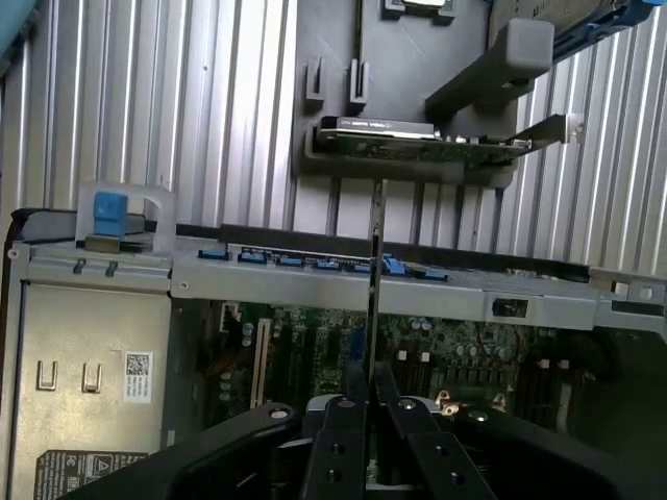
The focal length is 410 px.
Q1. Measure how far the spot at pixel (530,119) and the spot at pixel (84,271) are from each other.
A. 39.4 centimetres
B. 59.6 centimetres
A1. A

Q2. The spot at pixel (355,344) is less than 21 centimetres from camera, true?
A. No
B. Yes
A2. A

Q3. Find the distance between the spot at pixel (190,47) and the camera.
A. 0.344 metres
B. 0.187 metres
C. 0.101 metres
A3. A

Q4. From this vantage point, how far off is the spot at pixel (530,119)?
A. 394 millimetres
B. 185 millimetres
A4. A

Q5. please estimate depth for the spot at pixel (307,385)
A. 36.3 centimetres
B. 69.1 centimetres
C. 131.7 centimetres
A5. A

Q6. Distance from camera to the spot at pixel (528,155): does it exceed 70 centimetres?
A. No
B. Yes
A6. A

